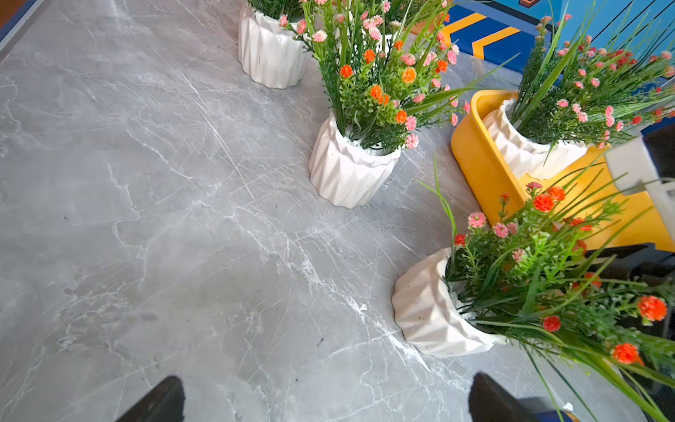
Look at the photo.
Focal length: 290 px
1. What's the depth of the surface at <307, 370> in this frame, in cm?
The surface at <307, 370> sits about 25.1 cm away.
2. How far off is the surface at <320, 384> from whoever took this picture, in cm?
That's 24.9 cm.
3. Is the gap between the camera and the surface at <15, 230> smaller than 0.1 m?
No
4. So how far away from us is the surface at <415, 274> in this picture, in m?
Close to 0.279 m.
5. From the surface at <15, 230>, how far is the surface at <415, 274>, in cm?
Estimated: 34.4 cm.
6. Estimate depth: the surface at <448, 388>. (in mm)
The camera is 282 mm from the surface at <448, 388>.
